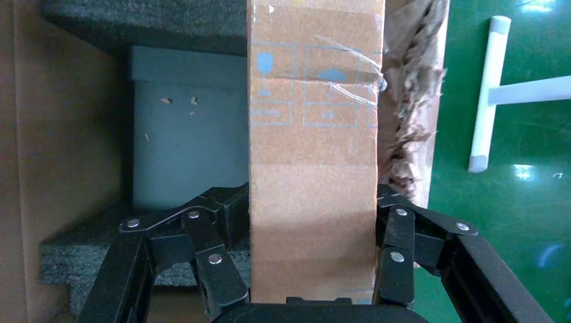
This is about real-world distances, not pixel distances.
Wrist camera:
How far is pixel (61, 83) away from pixel (277, 256)? Tell me briefly. The estimated distance from pixel (277, 256) to pixel (61, 83) is 12.0 inches.
Which one is farther, camera-wise: the box at (313, 134) or pixel (61, 83)? Answer in a sentence. Given the box at (313, 134) and pixel (61, 83), the farther one from the lens is pixel (61, 83).
I need to know if pixel (277, 256) is closer than 3 inches to the camera. True or false? false
Based on this photo, what's the distance between pixel (304, 184) and pixel (362, 133)? Tell me briefly. distance from pixel (304, 184) to pixel (362, 133) is roughly 1.2 inches
Find the depth of pixel (361, 23). Tell me briefly. The camera is separated from pixel (361, 23) by 4.5 inches.
pixel (95, 129) vs pixel (362, 133), which is further away
Answer in a sentence. Comparing pixel (362, 133) and pixel (95, 129), the more distant object is pixel (95, 129).
Next, the distance between pixel (95, 129) and the box at (313, 134). Answer in a sentence. The vector from pixel (95, 129) to the box at (313, 134) has a length of 12.8 inches.
